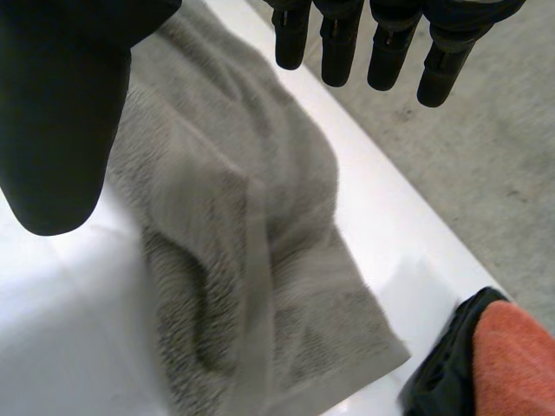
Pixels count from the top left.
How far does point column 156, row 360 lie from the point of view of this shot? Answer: It's roughly 15.8 centimetres from the lens.
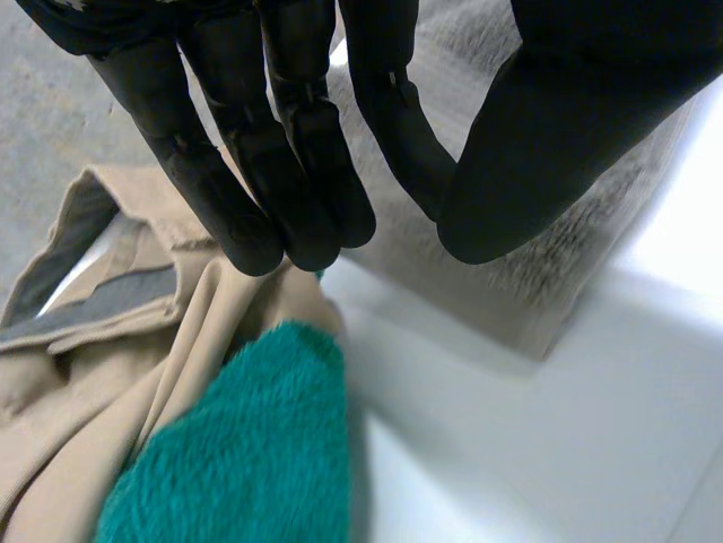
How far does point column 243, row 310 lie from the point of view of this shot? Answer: It's roughly 16.4 centimetres from the lens.
